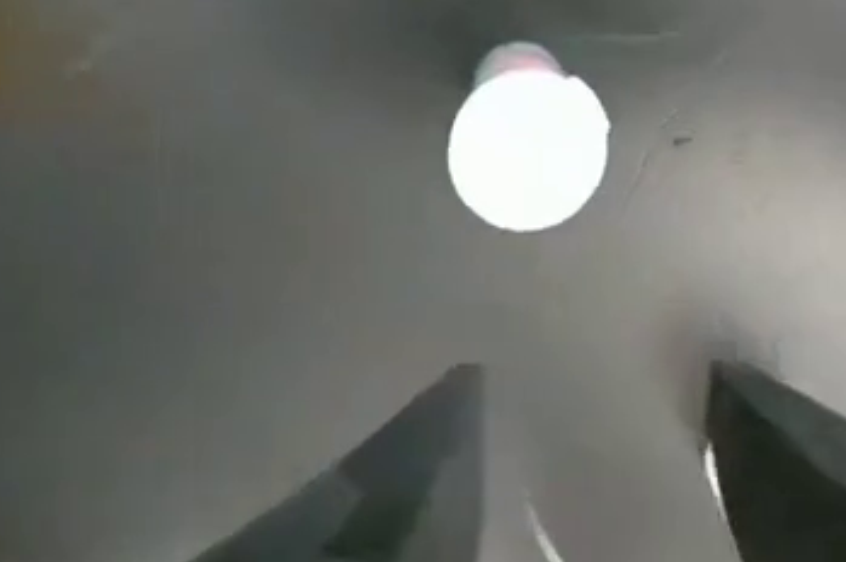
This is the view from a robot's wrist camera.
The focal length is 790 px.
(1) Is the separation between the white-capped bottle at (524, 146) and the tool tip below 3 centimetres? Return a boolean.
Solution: false
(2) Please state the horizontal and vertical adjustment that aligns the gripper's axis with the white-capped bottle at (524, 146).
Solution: left: 1.2 centimetres, up: 3.0 centimetres
